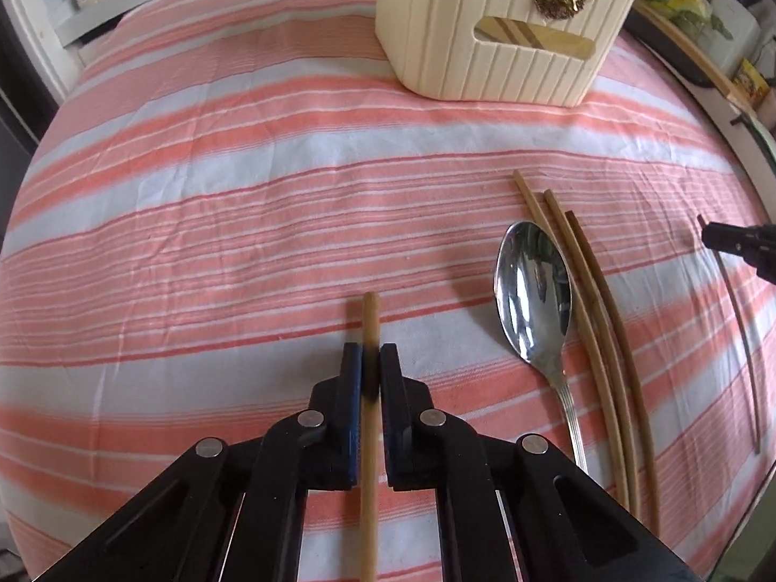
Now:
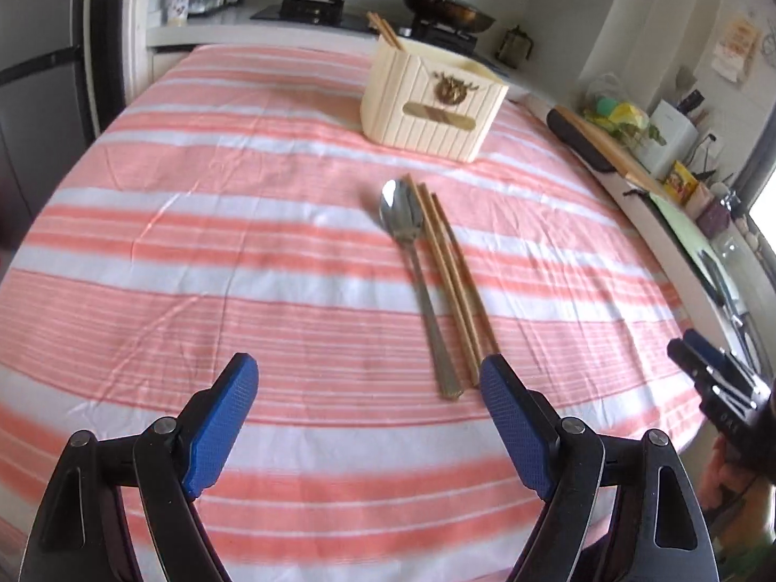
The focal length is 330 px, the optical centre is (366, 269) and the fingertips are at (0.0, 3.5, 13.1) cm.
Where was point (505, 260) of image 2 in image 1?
[671, 319]
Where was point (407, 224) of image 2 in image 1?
[555, 332]
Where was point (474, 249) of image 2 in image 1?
[640, 325]
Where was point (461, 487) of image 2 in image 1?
out of view
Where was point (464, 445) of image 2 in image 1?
out of view
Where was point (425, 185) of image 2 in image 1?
[551, 195]
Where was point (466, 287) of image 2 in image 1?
[635, 423]
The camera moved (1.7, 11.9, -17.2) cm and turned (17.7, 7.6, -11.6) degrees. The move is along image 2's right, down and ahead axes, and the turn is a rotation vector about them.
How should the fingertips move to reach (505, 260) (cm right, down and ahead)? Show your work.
In image 1: (671, 319)
Lens distortion: too large to triangulate
Estimated depth ≈ 30.9 cm
Right of the camera ≈ 13.9 cm
Down from the camera ≈ -1.0 cm
Offset = (right, down, depth) - fingertips = (13.9, -1.0, 30.9) - (0.0, 3.5, 13.1) = (13.9, -4.5, 17.8) cm
Would the fingertips close on that exact spot? no
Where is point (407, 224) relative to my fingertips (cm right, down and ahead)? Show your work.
In image 1: (555, 332)
Lens distortion: significant, but it mostly cancels in the depth
Corrected for the turn = (555, 332) rotated by (-17.7, -7.6, 11.6) degrees = (493, 476)
Parallax in y = 476 - 224 = 252 px
Pixels from centre = 476 - 269 = 207 px
Depth = (focal length × move down - pixels from centre × move ahead) / parallax = (330 × 11.9 - 207 × (-17.2)) / 252 = (3927 - (-3560.4)) / 252 = 7487.4 / 252 = 29.7 cm
Right of the camera = (x - centre x) × depth / focal length = (407 - 366) × 29.7 / 330 = 3.7 cm
Down from the camera = (y - centre y) × depth / focal length = (224 - 269) × 29.7 / 330 = -4.0 cm
Offset = (right, down, depth) - fingertips = (3.7, -4.0, 29.7) - (0.0, 3.5, 13.1) = (3.7, -7.5, 16.6) cm
Would the fingertips close on that exact spot? no
